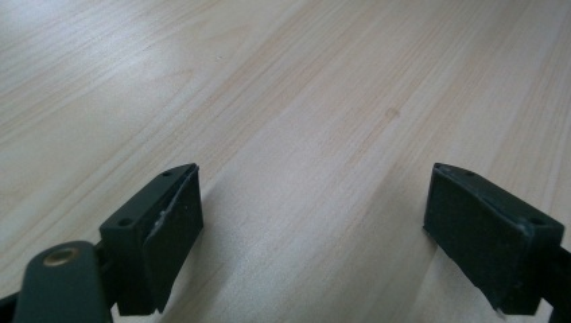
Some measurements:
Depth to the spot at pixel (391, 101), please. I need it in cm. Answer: ~13 cm
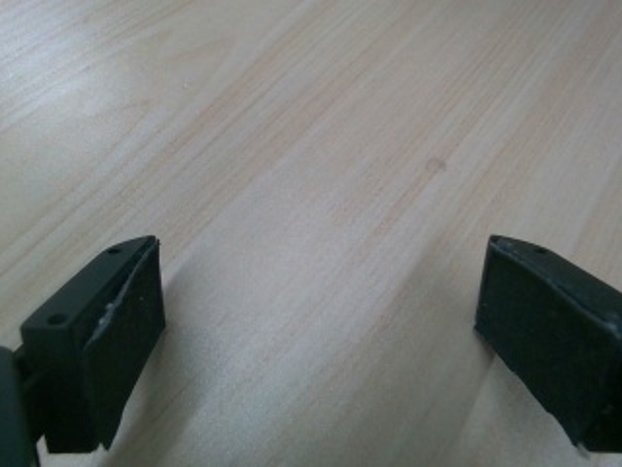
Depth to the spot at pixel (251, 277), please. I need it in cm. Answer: ~11 cm
